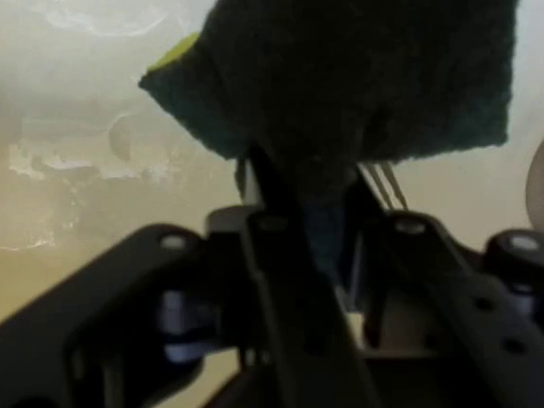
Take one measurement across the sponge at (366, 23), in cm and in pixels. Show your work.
Actual size ~ 5.7 cm
Endpoints: (208, 15), (514, 32)
Size in the image = sqrt((514 - 208)**2 + (32 - 15)**2) = 306 px
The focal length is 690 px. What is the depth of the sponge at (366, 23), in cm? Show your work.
Distance = focal length * actual size / size in the image = 690 * 5.7 / 306 = 12.9 cm
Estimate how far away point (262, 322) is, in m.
0.094
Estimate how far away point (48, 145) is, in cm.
35.2
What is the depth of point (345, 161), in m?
0.141
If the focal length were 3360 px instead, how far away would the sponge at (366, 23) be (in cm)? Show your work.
Distance = focal length * actual size / size in the image = 3360 * 5.7 / 306 = 62.6 cm
